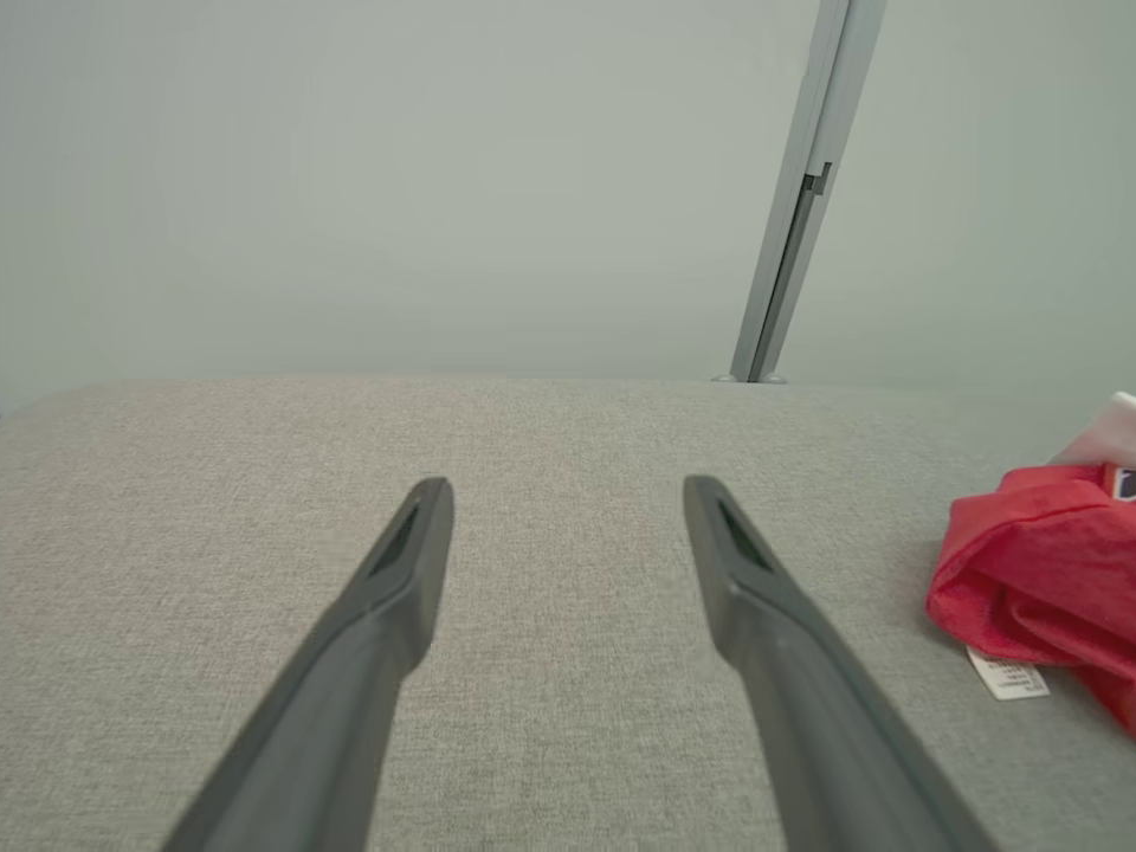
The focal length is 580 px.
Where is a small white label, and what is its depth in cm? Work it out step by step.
Position in the image: (1011, 678)
Edge pixels: (977, 672), (1049, 691)
Apparent size = sqrt((1049 - 977)^2 + (691 - 672)^2) = 74 px
Physical size: about 3.0 cm
Depth = focal length * physical size / apparent size = 580 * 3.0 / 74 = 23.5 cm
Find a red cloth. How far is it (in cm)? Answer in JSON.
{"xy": [1127, 583], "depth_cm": 19.9}
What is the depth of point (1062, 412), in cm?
47.6
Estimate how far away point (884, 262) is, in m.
0.715
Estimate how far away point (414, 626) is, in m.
0.081
